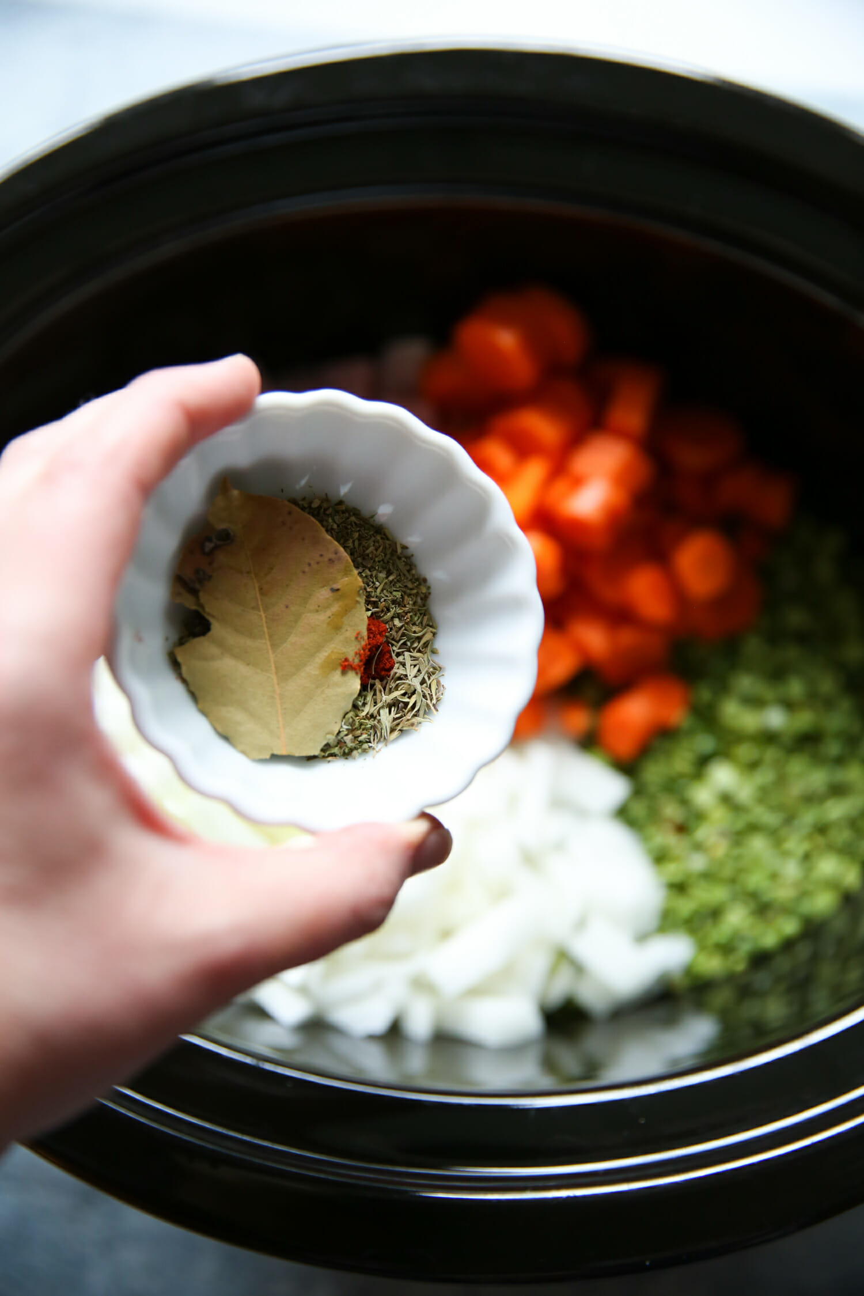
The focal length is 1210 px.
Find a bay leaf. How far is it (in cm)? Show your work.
Location: (269, 625)
Edges: (252, 495), (288, 754)
Size in pixels = sqrt((288 - 252)^2 + (754 - 495)^2) = 261 px
Actual size: about 5.0 cm
Depth = focal length * actual size / size in pixels = 1210 * 5.0 / 261 = 23.2 cm
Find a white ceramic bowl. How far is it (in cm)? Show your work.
Location: (438, 547)
Edges: (333, 827), (352, 400)
Size in pixels = sqrt((352 - 333)^2 + (827 - 400)^2) = 427 px
Actual size: about 8.1 cm
Depth = focal length * actual size / size in pixels = 1210 * 8.1 / 427 = 23.0 cm
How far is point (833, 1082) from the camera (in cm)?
27.6
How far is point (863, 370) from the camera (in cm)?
32.3
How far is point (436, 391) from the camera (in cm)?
36.8
